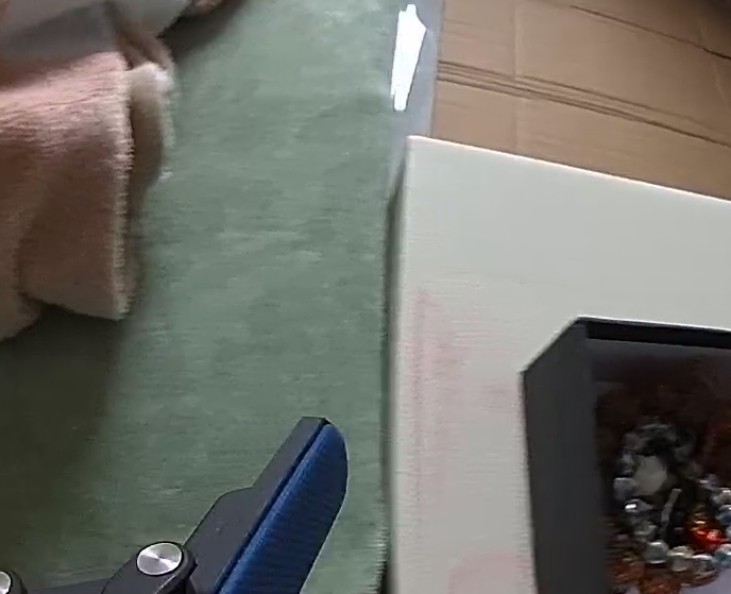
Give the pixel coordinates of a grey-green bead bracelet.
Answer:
(667, 503)

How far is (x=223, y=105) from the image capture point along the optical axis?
0.313 m

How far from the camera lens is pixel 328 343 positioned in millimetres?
270

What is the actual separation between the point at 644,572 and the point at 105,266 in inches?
9.09

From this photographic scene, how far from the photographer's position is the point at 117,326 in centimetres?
25.6

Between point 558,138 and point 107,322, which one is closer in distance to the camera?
point 107,322

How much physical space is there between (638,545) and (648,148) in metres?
0.897

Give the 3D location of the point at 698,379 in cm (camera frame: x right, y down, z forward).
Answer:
(13.7, 3.7, 24.6)

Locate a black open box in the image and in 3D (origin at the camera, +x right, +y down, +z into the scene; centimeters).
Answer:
(556, 582), at (6.3, 10.5, 21.5)

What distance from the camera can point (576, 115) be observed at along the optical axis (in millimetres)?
978

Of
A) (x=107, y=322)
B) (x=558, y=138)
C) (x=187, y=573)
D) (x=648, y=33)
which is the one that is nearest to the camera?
(x=187, y=573)

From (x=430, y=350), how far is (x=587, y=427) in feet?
0.278

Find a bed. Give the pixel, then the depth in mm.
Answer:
(258, 168), 301 mm

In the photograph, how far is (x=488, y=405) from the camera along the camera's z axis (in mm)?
265

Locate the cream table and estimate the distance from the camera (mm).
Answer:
(481, 253), 299 mm

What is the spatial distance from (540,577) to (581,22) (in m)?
1.115

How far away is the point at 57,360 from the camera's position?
0.807 ft

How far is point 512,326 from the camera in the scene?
0.933 feet

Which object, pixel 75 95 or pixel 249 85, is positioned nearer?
pixel 75 95

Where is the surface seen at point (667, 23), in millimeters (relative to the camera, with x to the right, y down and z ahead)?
(597, -566, 1150)

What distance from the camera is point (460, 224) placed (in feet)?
0.998
